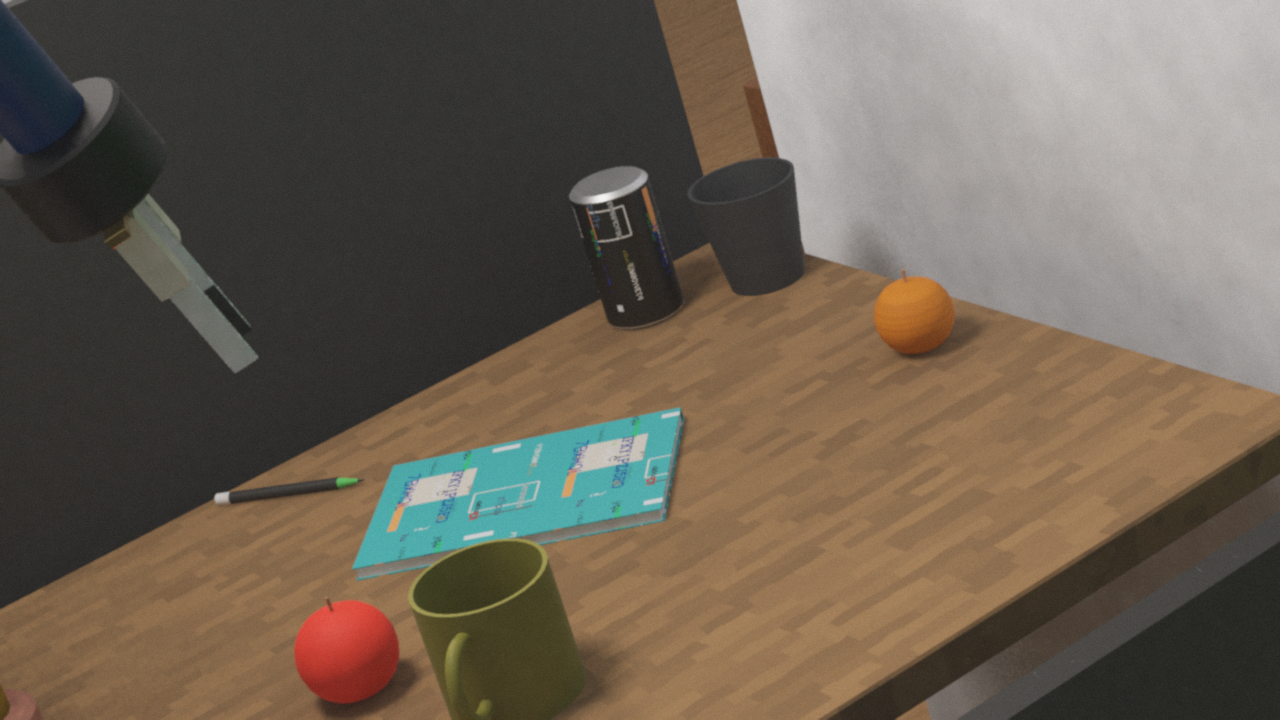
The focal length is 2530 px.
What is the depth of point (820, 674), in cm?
152.6
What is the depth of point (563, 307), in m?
2.193
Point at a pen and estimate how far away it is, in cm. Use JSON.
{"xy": [284, 490], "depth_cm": 196.5}
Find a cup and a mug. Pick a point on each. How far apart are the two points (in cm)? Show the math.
Cup: pixel (752, 223), depth ≈ 203.5 cm
Mug: pixel (502, 639), depth ≈ 153.7 cm
Gap in the image plane ≈ 33.0 cm
Depth gap = 203.5 - 153.7 = 49.8 cm
Total distance = √(gap in the image plane² + depth gap²) = √(33.0² + 49.8²) = 59.7 cm
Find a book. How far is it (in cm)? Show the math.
Pixel: (524, 492)
Opposite edges: (369, 525), (675, 463)
Size in pixels = √((675 - 369)² + (525 - 463)²) = 312 px
Physical size ≈ 23.4 cm
Distance = focal length × physical size / size in pixels = 2530 × 23.4 / 312 = 189.8 cm
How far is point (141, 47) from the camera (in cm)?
194.0
